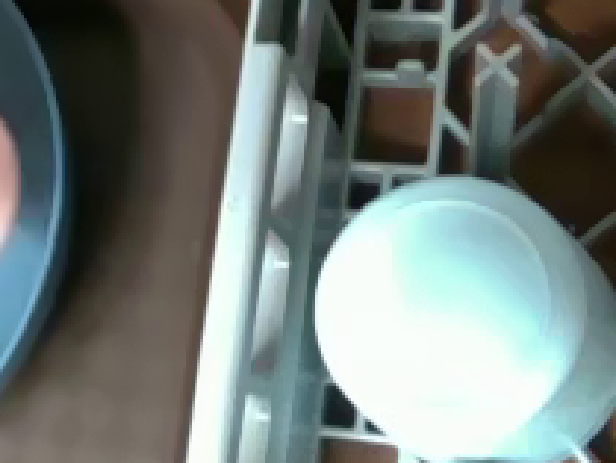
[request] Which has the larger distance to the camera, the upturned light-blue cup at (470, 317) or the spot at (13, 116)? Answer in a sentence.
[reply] Out of the upturned light-blue cup at (470, 317) and the spot at (13, 116), the one further from the camera is the spot at (13, 116).
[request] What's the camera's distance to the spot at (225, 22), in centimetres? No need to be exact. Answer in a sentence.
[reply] The z-distance from the camera to the spot at (225, 22) is 34 centimetres.
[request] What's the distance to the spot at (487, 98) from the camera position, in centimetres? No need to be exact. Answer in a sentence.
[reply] The spot at (487, 98) appears at a camera distance of 24 centimetres.
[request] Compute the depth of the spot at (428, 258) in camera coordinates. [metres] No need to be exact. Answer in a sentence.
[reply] The distance from the camera to the spot at (428, 258) is 0.20 metres.
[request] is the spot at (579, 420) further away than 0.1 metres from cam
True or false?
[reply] true
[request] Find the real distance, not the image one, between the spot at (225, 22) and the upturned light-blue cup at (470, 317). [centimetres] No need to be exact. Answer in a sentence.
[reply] From the spot at (225, 22) to the upturned light-blue cup at (470, 317) it is 18 centimetres.
